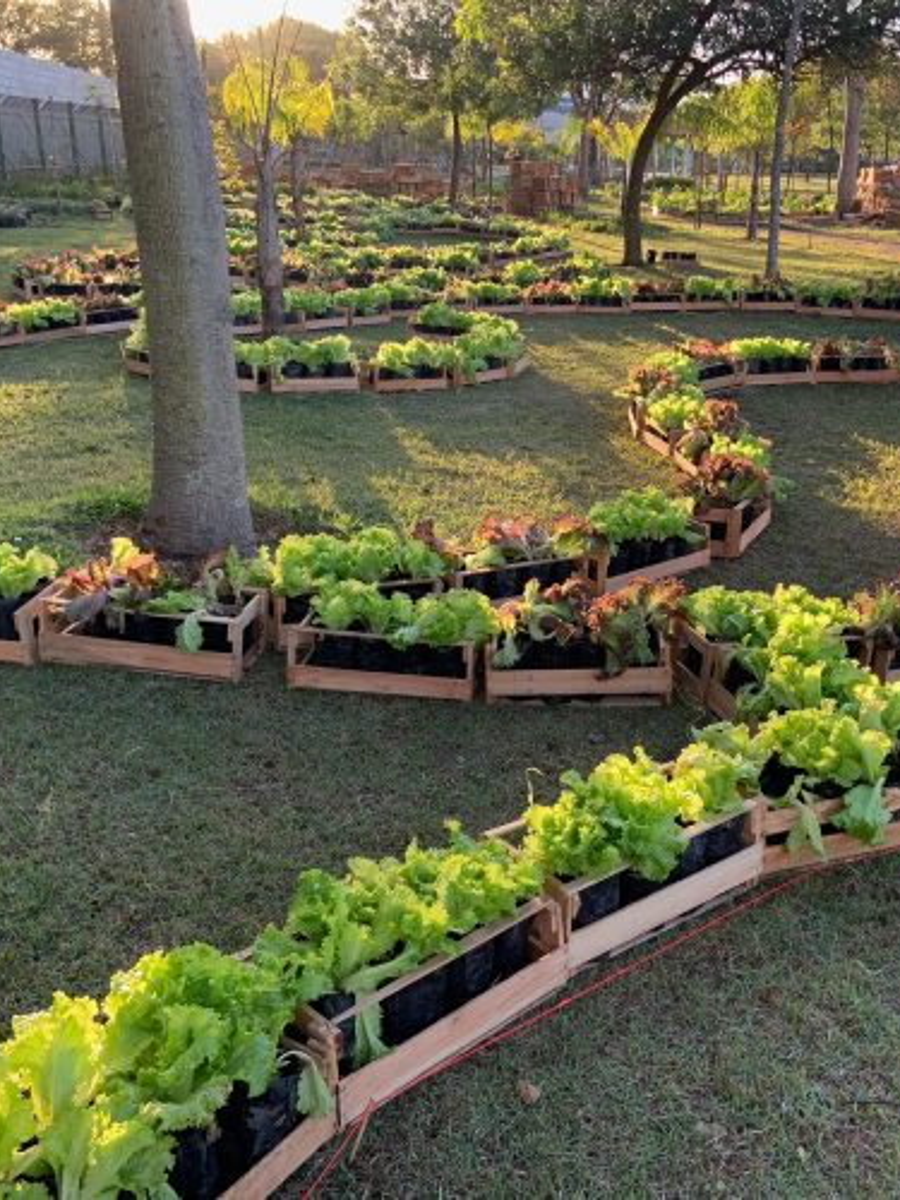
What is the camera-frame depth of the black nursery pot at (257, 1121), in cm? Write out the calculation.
Edge pixels: (296, 1063), (235, 1179)
Real size across the view ≈ 34.1 cm
Apparent size = √((296 - 235)² + (1179 - 1063)²) = 131 px
Focal length ≈ 1100 px
Depth = focal length × real size / apparent size = 1100 × 34.1 / 131 = 286.3 cm
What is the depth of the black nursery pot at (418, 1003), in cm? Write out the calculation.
Edge pixels: (382, 1027), (446, 989)
Real size across the view ≈ 22.6 cm
Apparent size = √((446 - 382)² + (1027 - 989)²) = 74 px
Depth = focal length × real size / apparent size = 1100 × 22.6 / 74 = 335.9 cm
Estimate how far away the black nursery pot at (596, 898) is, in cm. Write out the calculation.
Edge pixels: (619, 874), (573, 930)
Real size across the view ≈ 24.7 cm
Apparent size = √((619 - 573)² + (930 - 874)²) = 72 px
Depth = focal length × real size / apparent size = 1100 × 24.7 / 72 = 377.4 cm
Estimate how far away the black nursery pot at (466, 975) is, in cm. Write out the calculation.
Edge pixels: (493, 939), (447, 1012)
Real size across the view ≈ 27.0 cm
Apparent size = √((493 - 447)² + (1012 - 939)²) = 86 px
Depth = focal length × real size / apparent size = 1100 × 27.0 / 86 = 345.3 cm
